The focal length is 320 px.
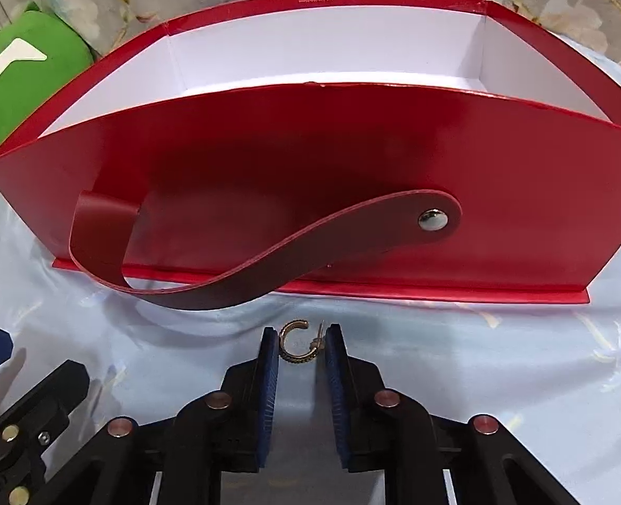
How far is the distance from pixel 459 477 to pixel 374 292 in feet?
0.28

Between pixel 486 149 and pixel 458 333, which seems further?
pixel 458 333

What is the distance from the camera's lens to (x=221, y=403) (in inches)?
2.98

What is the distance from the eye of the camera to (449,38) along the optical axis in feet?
0.77

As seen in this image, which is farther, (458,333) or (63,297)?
(63,297)

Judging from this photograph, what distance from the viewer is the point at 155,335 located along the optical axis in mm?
136

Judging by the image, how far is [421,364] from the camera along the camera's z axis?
0.378 feet

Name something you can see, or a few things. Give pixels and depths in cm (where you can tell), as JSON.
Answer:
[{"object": "red box", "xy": [332, 199], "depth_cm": 10.1}, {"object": "gold hoop earring", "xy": [296, 342]}]

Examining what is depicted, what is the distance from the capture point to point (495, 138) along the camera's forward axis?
7.3 cm

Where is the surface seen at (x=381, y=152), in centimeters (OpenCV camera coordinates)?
(1.9, -2.7, 8.4)

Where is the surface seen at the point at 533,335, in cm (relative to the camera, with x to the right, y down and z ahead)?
(9.6, 3.5, 11.3)

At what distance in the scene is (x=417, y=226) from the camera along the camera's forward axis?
4.01 inches

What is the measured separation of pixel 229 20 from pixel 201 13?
0.03m

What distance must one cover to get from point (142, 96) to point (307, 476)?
0.31 meters

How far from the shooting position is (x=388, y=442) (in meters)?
0.07

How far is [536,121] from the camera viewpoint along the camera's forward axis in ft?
0.21

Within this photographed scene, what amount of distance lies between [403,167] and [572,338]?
11.3 centimetres

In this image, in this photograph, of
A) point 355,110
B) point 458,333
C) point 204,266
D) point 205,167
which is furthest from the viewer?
point 204,266
